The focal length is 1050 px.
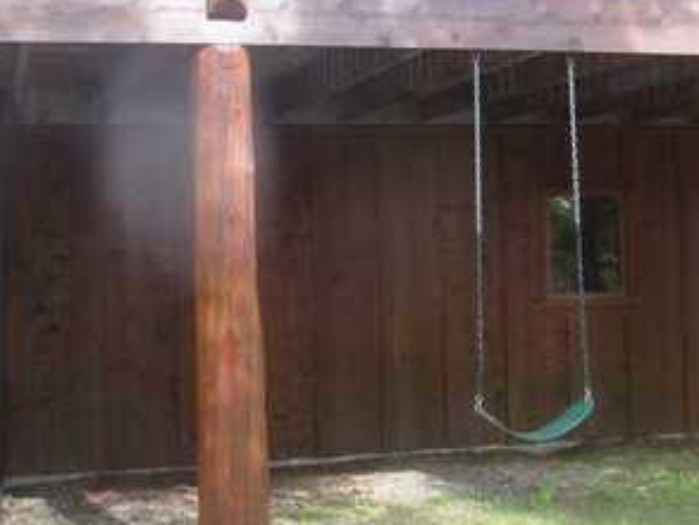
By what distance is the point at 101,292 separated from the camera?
24.7ft

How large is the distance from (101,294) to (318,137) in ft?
6.79

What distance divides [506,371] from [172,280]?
9.32ft

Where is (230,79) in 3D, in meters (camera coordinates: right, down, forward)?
(-0.52, -0.80, 4.53)

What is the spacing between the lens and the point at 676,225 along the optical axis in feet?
30.3

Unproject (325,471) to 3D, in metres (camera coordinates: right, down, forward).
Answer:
(-0.19, 1.56, 7.98)

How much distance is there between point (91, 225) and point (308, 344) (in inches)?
74.9

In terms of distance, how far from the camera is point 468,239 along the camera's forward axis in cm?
860

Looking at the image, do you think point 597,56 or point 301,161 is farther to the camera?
point 301,161

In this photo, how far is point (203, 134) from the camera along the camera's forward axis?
4559 mm

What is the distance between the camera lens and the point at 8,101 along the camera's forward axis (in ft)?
22.2

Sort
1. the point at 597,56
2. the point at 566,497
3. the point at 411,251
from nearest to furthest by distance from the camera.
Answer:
the point at 597,56, the point at 566,497, the point at 411,251

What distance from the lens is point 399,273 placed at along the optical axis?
836 cm

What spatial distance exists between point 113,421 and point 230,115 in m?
3.74

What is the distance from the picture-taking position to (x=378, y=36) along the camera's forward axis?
4796 mm

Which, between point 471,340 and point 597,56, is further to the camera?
point 471,340

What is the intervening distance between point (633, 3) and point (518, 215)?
3545 millimetres

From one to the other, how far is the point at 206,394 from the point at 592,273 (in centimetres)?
532

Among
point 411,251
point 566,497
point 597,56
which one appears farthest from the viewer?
point 411,251

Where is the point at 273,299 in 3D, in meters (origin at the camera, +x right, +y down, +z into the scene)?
(-0.59, 0.28, 8.00)

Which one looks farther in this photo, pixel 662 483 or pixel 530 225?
pixel 530 225

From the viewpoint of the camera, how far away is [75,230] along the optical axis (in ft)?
24.5

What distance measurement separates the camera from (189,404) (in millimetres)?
7758
